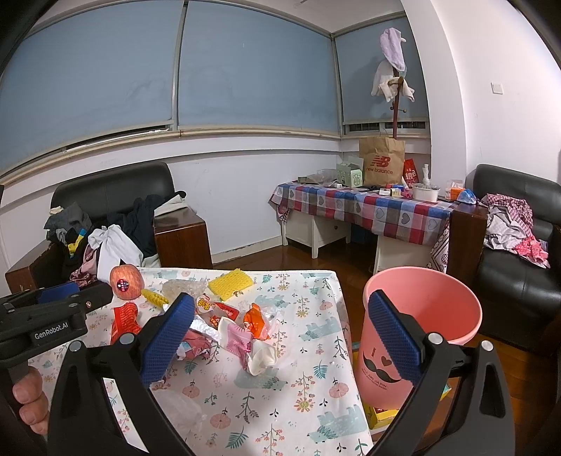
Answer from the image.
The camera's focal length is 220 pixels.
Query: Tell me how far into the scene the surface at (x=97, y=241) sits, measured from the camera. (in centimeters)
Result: Approximately 67.2 cm.
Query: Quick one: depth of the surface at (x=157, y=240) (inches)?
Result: About 23.3 in.
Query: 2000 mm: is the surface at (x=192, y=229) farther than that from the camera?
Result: No.
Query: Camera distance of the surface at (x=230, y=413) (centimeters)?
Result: 17.0 cm, roughly.
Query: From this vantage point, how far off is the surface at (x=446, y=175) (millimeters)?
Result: 1130 mm from the camera.
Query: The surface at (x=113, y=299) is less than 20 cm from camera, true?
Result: No.
